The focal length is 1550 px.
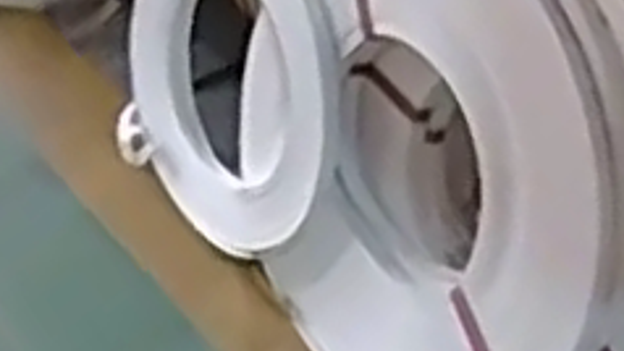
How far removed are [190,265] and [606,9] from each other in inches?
17.91

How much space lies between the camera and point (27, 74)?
1461 millimetres

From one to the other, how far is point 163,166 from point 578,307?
46.3cm

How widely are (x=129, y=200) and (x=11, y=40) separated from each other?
248mm

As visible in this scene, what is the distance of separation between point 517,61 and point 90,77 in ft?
1.760

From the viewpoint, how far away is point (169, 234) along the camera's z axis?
1.310 meters

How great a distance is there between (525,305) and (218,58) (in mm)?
528

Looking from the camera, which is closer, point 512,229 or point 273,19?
point 512,229

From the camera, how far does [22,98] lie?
1437mm

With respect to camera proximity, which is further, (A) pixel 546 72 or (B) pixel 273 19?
(B) pixel 273 19

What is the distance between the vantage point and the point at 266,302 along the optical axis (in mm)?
1249

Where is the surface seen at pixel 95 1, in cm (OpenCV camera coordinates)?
(-20.5, -16.6, 150.0)

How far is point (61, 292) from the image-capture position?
127.4cm

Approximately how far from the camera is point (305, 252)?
4.021ft

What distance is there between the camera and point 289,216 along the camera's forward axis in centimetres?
124.1

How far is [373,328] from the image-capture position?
1.178 meters

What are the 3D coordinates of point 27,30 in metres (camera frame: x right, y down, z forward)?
(-0.270, -0.139, 1.507)

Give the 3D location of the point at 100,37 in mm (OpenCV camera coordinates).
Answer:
(-201, -132, 1508)

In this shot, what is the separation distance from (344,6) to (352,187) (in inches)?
5.47

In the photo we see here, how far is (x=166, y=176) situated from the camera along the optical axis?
1347mm
